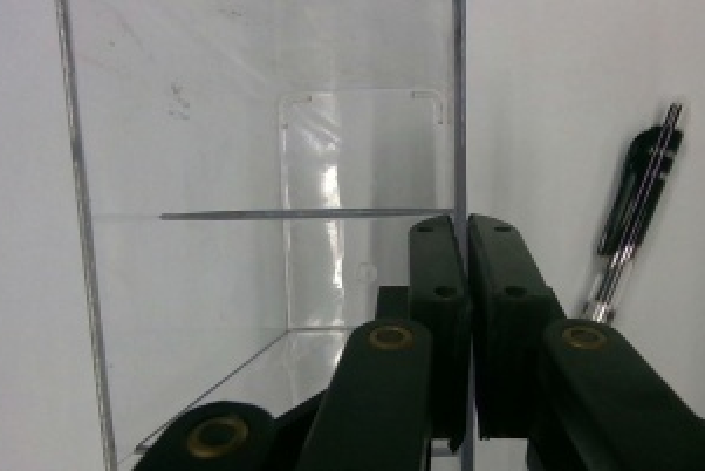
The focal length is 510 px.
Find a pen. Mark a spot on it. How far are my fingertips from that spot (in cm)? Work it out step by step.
Where the fingertips would meet: at (470, 310), depth ≈ 11.2 cm
Pen: at (652, 148), depth ≈ 18.0 cm
Forward = object depth - fingertip depth = 18.0 - 11.2 = 6.8 cm
Right of the fingertips ≈ 7.1 cm
Down from the fingertips ≈ -5.3 cm
Total distance = √(forward² + right² + down²) = √(6.8² + 7.1² + (-5.3)²) = 11.2 cm
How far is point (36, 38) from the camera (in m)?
0.253
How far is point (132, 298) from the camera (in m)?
0.161
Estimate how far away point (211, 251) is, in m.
0.190
